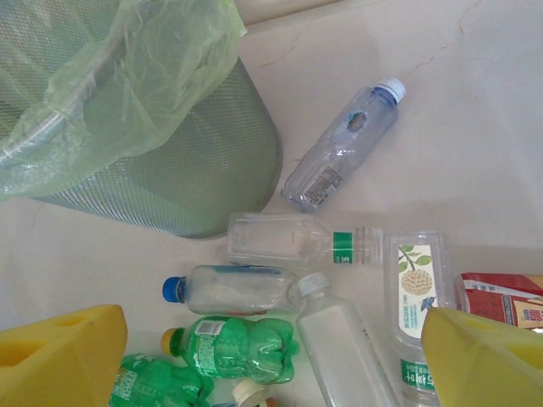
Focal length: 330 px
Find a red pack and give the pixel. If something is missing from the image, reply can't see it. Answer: (501,297)
